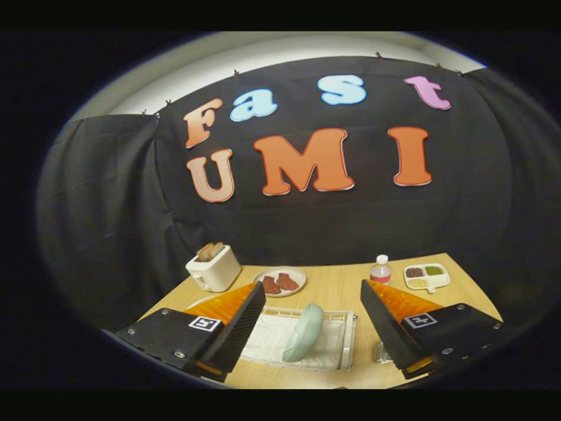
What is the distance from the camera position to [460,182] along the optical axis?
19.62 inches

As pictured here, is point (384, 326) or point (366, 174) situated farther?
point (366, 174)

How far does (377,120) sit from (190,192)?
0.96 m

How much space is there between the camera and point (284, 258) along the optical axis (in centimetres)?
86.5

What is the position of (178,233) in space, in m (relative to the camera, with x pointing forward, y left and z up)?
(1.029, 0.617, -0.149)

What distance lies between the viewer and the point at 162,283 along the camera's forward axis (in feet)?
3.15

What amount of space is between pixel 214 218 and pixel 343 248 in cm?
65.1

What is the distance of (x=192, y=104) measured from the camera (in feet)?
2.56

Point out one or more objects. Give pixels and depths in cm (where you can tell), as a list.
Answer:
- cream toaster (214, 267): 62.9 cm
- divided tray (427, 276): 47.2 cm
- white dish rack (343, 342)
- small bottle (380, 270): 42.1 cm

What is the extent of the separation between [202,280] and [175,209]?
1.969ft

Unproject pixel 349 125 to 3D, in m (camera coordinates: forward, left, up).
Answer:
(0.597, -0.238, 0.357)

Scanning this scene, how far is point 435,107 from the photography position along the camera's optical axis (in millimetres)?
446

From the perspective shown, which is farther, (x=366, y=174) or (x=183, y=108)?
(x=183, y=108)

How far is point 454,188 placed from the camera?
0.52 metres

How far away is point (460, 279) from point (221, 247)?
3.029 ft

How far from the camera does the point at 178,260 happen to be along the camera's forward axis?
103.9 centimetres

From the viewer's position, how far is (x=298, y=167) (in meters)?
0.71

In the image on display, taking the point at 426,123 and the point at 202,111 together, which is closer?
the point at 426,123
